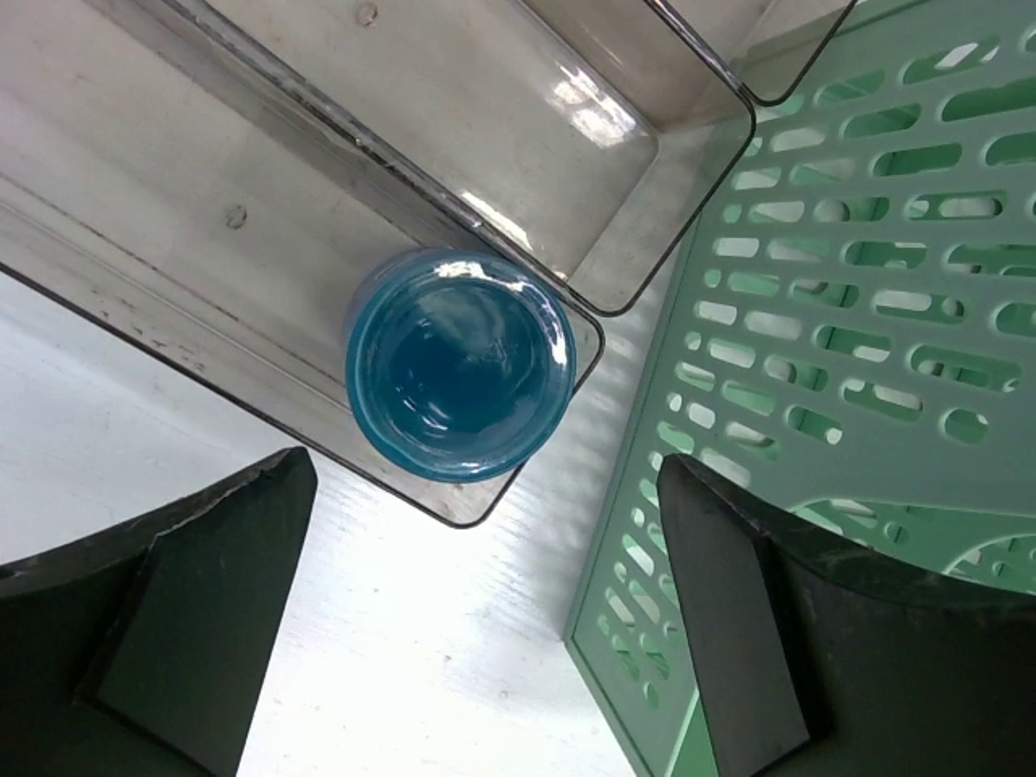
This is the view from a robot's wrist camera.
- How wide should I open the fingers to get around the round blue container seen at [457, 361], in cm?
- About 6.4 centimetres
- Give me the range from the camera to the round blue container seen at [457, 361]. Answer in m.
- About 0.175 metres
